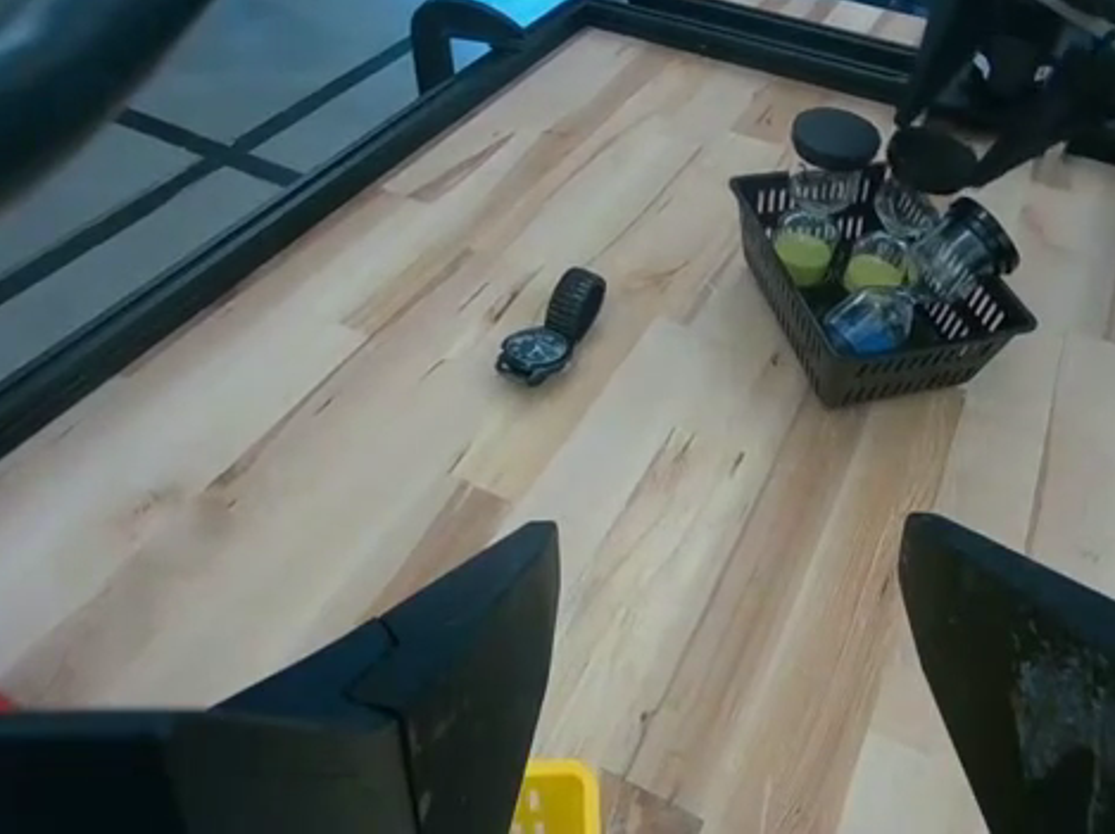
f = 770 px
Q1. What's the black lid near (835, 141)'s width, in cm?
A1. ~4.5 cm

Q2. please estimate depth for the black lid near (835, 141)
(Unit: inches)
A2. ~15.4 in

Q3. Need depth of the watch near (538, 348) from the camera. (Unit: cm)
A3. ~40.0 cm

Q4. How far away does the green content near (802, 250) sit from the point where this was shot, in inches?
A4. ~17.1 in

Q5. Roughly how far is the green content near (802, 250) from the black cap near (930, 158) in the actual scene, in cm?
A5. ~8.5 cm

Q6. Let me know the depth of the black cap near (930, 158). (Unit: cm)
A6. ~37.9 cm

